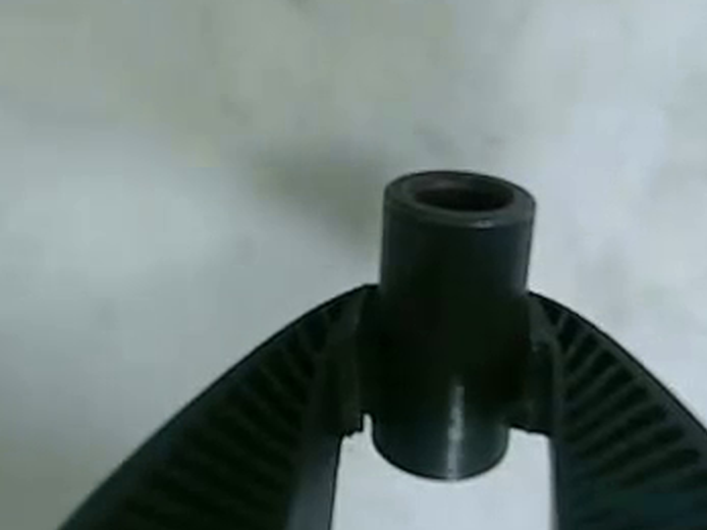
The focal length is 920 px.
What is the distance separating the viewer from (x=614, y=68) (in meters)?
0.13

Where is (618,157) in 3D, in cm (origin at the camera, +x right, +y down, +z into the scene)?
(3.9, -1.6, 13.2)

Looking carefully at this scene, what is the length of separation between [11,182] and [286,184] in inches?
1.61

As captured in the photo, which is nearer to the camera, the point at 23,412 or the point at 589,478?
the point at 589,478

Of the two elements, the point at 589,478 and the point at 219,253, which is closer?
the point at 589,478

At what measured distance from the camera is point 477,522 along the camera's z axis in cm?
16.0

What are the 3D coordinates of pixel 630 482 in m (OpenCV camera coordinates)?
(0.028, 0.022, 0.093)

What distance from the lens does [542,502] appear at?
15.7 cm

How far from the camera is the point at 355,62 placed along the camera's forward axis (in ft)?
0.43

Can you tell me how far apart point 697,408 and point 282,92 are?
0.274 feet

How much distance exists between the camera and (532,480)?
0.511 ft

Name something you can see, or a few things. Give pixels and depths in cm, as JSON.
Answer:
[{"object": "short black cylindrical sleeve", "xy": [457, 245], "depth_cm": 11.1}]

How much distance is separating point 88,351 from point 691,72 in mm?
103

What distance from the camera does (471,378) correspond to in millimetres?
119

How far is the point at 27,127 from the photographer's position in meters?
0.14

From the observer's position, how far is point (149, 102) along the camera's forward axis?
0.14m
